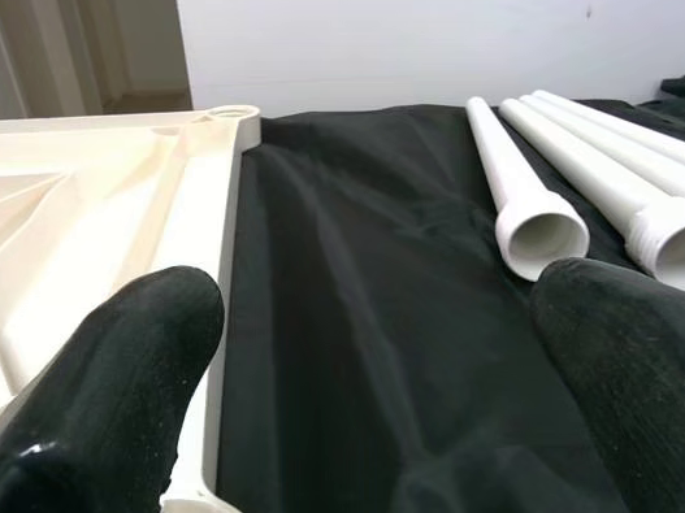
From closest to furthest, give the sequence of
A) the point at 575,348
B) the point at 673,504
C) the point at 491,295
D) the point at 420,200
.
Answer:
the point at 673,504 → the point at 575,348 → the point at 491,295 → the point at 420,200

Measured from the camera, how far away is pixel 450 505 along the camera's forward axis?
17.8 cm

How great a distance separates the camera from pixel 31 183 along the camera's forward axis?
0.414 metres

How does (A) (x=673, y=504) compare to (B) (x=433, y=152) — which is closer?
(A) (x=673, y=504)

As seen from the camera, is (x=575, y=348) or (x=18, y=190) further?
(x=18, y=190)

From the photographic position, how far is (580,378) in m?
0.084

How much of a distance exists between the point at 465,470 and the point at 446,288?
0.142 m

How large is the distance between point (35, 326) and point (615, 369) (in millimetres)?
273

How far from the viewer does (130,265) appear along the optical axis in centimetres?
32.4

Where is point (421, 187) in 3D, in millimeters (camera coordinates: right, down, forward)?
(66, -57, 445)

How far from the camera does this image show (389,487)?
186 mm

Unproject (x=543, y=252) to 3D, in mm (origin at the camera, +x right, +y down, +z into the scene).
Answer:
(124, -2, 329)

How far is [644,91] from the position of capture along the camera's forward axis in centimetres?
77.6

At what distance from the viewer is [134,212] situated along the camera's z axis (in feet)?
1.315

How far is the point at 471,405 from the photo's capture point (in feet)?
0.731

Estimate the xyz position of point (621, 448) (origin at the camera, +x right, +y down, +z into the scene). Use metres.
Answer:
(0.038, 0.026, 0.073)

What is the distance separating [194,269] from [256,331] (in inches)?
7.35

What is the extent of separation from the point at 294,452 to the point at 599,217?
291 mm

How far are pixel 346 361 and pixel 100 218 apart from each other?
0.246 meters

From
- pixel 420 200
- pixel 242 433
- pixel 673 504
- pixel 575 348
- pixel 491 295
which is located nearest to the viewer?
pixel 673 504

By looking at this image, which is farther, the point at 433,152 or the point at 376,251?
the point at 433,152

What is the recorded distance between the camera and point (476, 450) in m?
0.199

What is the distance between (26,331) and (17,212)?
14.7 cm
